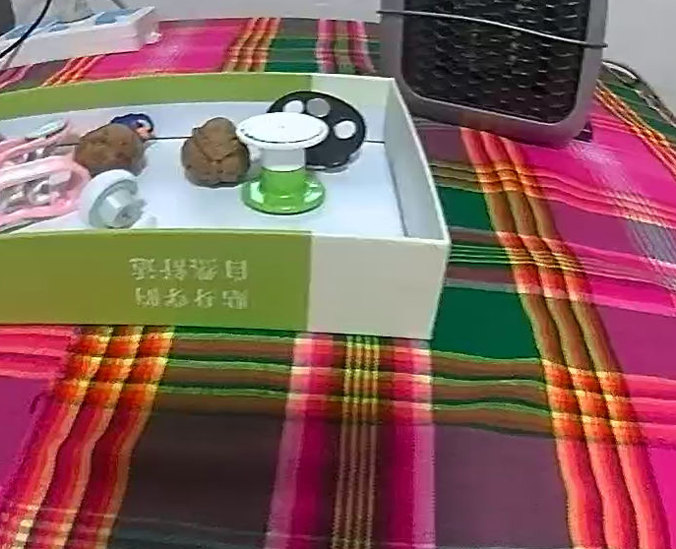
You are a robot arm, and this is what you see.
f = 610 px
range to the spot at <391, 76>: 31.8 cm.
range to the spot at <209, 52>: 44.3 cm.
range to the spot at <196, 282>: 16.8 cm.
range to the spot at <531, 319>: 19.7 cm.
